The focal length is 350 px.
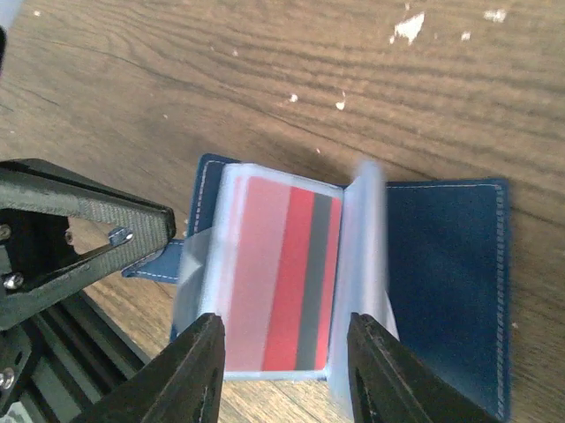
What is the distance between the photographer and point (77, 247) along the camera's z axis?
0.28 m

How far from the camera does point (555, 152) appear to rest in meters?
0.15

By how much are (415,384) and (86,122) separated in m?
0.35

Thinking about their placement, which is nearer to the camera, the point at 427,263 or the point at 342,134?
the point at 427,263

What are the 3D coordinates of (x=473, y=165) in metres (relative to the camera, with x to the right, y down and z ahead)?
(0.095, -0.023, 0.168)

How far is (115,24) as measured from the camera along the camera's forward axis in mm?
333

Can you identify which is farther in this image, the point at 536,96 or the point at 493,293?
the point at 536,96

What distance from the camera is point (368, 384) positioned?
84 mm

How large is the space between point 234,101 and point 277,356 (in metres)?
0.17

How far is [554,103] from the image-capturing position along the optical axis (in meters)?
0.16

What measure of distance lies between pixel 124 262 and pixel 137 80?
20.5 centimetres

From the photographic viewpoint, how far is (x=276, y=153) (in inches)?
8.61

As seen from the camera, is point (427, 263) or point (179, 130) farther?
point (179, 130)

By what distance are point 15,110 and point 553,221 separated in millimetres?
493

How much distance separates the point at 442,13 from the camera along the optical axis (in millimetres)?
191

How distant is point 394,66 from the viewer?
0.646 feet

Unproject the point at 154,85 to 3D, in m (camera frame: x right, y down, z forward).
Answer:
(-0.105, -0.105, 0.286)
